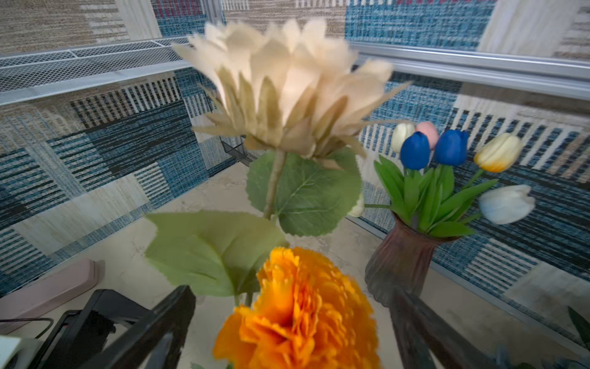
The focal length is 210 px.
Which side of centre would the vase appear on in a copy of this photo wrongly mirrored left-to-right twice, right or left? Answer: right
If each half of the frame held a separate inventory, which half's inventory, right or left, would contain the vase? Answer: right
